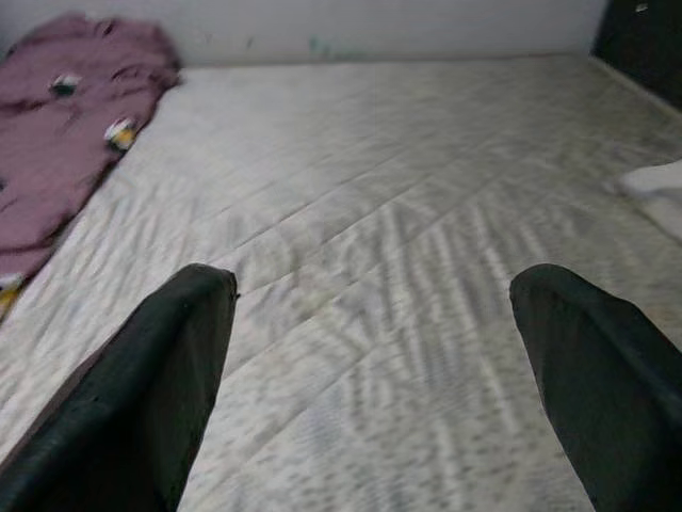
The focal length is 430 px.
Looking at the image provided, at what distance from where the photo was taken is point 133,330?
0.07m

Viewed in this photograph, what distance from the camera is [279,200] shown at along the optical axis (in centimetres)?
75.4

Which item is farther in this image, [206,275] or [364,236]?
[364,236]

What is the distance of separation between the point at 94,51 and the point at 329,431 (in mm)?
1148

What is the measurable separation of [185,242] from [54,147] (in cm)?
43.7

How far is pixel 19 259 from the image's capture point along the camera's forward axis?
63.7 cm

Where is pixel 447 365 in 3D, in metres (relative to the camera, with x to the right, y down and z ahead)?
(0.121, 0.130, 0.500)

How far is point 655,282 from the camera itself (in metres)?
0.60

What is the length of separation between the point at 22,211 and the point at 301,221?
46.4 centimetres

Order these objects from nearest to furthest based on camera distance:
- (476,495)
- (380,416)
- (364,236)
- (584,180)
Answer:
(476,495), (380,416), (364,236), (584,180)

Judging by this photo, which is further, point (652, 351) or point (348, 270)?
point (348, 270)

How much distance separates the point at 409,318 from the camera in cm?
55.3

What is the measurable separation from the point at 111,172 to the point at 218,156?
20.7 cm

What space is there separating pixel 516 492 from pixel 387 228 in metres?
0.40

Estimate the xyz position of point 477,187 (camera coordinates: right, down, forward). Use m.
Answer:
(0.242, -0.116, 0.772)

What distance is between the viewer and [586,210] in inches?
28.24

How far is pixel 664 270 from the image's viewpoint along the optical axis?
0.61 meters

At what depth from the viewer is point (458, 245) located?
2.148 feet

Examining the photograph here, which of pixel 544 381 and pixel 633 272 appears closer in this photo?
pixel 544 381

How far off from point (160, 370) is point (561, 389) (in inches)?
2.91

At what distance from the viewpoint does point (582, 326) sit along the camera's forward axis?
0.253 feet

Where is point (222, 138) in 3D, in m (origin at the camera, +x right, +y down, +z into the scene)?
(-0.258, -0.246, 0.932)

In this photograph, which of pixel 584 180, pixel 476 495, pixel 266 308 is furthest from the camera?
pixel 584 180
